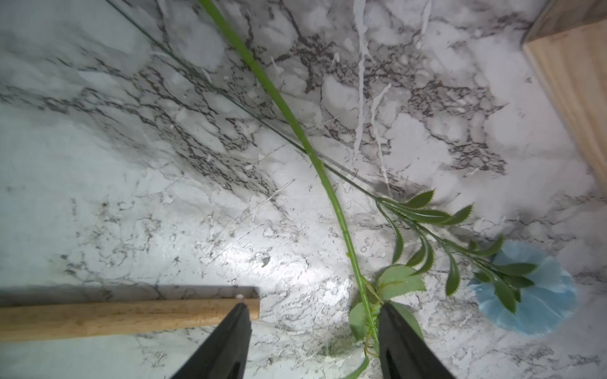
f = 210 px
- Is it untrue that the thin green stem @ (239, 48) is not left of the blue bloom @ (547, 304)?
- Yes
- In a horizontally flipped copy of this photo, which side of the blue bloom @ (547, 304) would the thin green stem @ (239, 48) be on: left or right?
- Right
